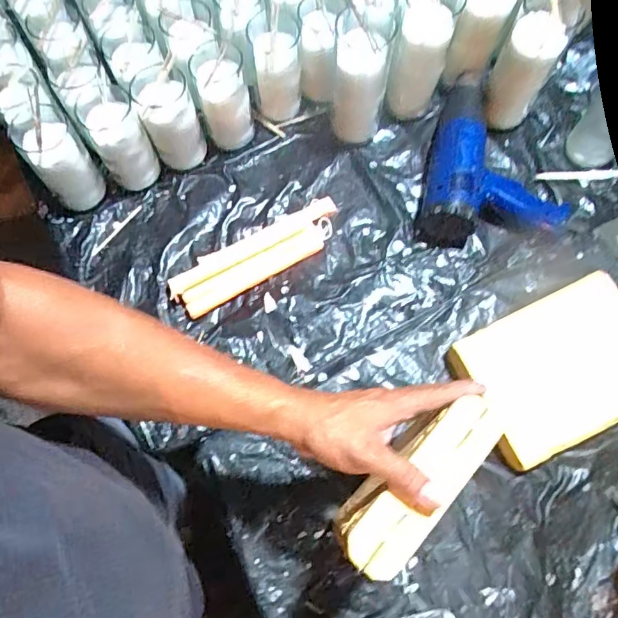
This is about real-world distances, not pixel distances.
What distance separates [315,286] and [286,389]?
0.860 ft

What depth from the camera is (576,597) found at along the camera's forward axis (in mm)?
534

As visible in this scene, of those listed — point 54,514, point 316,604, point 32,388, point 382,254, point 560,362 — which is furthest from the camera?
point 382,254

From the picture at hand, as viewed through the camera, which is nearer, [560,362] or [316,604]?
[316,604]

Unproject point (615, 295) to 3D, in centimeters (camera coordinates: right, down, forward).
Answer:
(36.8, -1.7, 59.7)

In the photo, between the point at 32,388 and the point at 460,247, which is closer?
the point at 32,388

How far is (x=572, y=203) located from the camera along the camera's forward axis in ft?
2.207

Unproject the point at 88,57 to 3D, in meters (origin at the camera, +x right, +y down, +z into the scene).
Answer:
(-0.271, -0.308, 0.611)

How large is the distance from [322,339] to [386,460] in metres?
0.267

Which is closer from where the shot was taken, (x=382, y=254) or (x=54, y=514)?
(x=54, y=514)

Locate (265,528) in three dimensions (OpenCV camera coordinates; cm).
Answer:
(-4.8, 24.1, 54.7)

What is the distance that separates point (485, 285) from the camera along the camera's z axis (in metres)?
0.640

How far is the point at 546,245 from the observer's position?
656mm

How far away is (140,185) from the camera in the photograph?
67.3 cm

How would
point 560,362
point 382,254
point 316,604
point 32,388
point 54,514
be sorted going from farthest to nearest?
point 382,254 > point 560,362 > point 316,604 > point 32,388 > point 54,514

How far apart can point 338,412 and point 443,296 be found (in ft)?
1.014

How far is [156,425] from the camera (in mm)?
579

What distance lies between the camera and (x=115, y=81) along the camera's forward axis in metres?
0.607

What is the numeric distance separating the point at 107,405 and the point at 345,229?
41.2 cm

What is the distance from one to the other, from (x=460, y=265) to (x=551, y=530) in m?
0.326

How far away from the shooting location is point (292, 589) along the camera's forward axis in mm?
530

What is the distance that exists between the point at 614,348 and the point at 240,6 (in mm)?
627

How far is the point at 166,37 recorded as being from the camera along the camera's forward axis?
0.630 m
